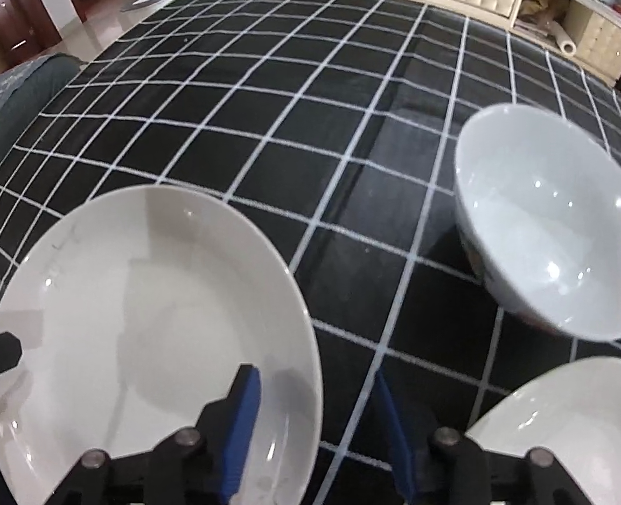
Estimate the distance from the camera to point (81, 135). I need it in centimeters.
approximately 22.1 cm
In this image, which is closer: point (463, 83) or point (161, 49)?
point (463, 83)
Depth check: is point (338, 171) in front of point (534, 48) from the camera's point of view? (Y/N)
Y
Range to point (437, 389) in centimeters?
approximately 12.4 cm
camera to point (402, 334) distance pls
I need it in centimeters.
approximately 13.6 cm
